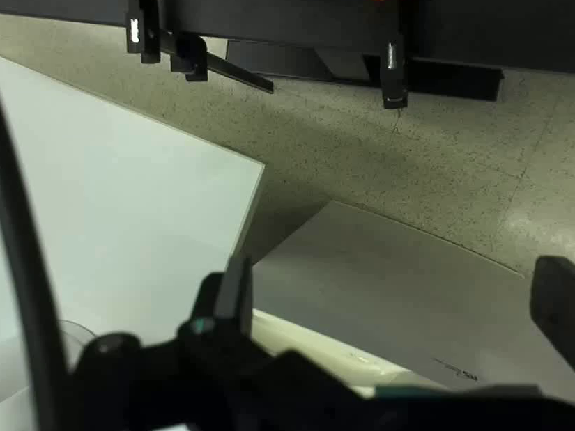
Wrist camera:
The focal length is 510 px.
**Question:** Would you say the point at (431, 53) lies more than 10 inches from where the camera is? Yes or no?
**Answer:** yes

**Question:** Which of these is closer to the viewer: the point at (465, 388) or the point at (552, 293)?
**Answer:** the point at (552, 293)

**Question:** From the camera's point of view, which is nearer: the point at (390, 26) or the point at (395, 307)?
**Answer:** the point at (390, 26)

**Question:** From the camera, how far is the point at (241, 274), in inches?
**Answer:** around 5.6 inches

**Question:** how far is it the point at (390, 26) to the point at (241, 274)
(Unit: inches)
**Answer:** around 13.5 inches

